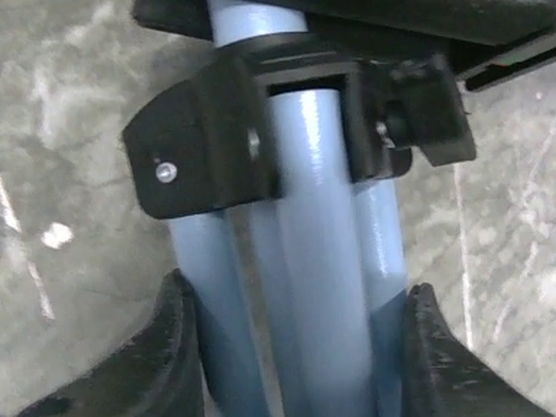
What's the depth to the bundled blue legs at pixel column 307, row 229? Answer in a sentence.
It's 0.113 metres away.
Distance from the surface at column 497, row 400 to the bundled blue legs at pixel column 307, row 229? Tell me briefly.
Approximately 0.047 metres.
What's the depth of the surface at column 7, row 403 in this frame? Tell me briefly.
About 0.158 metres from the camera.
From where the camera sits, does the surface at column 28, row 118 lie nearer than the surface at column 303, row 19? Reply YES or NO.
NO
